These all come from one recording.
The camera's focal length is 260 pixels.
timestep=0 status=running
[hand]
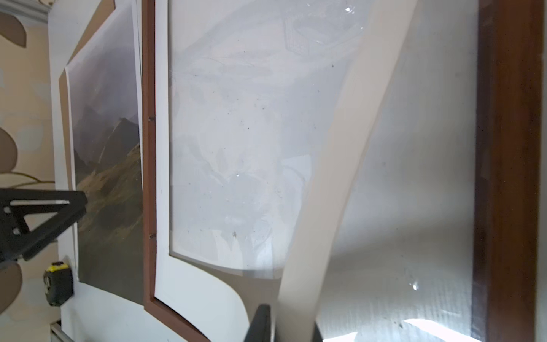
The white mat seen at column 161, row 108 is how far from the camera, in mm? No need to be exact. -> 310 mm
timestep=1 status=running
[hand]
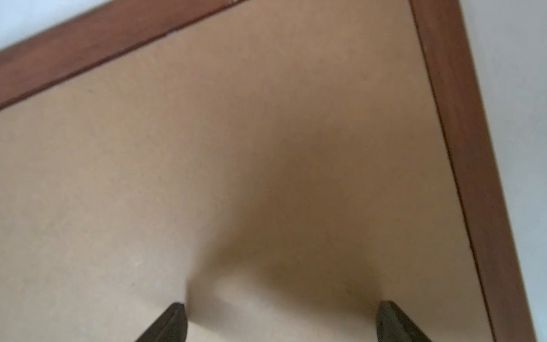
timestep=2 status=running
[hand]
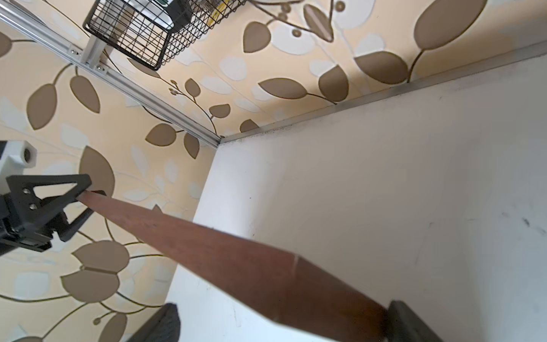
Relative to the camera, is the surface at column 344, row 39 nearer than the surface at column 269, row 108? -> Yep
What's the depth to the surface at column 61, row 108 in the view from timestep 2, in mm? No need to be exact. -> 683 mm
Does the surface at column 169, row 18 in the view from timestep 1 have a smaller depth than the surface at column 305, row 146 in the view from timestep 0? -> Yep
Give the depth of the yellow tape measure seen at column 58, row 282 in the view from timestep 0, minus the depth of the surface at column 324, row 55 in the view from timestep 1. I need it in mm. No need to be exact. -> 436 mm
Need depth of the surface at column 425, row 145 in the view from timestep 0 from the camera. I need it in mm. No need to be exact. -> 135 mm
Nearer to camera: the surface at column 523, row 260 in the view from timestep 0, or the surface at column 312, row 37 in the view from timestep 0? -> The surface at column 523, row 260 in the view from timestep 0
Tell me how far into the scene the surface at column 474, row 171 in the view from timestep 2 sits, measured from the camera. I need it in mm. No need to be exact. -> 330 mm
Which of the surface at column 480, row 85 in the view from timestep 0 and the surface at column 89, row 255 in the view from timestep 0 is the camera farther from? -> The surface at column 89, row 255 in the view from timestep 0
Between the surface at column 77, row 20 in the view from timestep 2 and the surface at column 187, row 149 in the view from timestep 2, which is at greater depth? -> The surface at column 187, row 149 in the view from timestep 2
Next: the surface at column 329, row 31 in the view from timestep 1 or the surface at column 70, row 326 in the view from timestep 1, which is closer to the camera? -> The surface at column 329, row 31 in the view from timestep 1
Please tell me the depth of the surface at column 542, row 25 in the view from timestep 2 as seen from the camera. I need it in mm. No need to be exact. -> 329 mm
